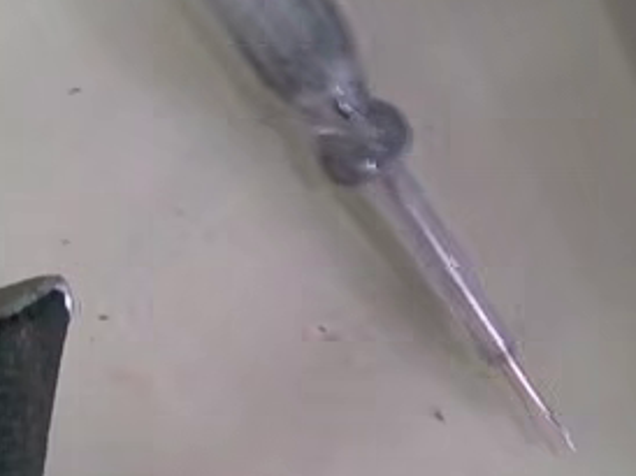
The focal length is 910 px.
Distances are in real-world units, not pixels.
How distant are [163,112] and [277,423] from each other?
2.33 inches

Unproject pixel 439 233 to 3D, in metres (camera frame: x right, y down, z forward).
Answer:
(0.019, -0.001, 0.140)

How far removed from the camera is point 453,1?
0.425 feet

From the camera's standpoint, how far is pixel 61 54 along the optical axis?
127mm

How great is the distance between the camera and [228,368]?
0.501ft

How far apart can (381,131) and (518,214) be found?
0.029 metres

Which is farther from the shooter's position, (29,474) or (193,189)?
(193,189)

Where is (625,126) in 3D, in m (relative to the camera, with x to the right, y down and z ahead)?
(0.047, -0.017, 0.139)

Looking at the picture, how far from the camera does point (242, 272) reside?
0.145 metres

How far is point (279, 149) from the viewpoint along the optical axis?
13.7 centimetres

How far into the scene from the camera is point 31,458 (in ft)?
0.294

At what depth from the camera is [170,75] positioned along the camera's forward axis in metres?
0.130

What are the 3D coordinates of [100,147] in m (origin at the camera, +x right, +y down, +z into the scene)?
(-0.032, -0.013, 0.133)

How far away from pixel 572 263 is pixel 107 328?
2.98 inches

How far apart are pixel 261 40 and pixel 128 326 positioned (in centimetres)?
5.2

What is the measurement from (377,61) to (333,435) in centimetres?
6.8

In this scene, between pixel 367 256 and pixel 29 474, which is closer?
pixel 29 474

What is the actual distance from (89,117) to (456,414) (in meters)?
0.080

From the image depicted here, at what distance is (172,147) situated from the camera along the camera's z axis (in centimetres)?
13.5

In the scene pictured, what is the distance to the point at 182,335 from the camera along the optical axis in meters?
0.149
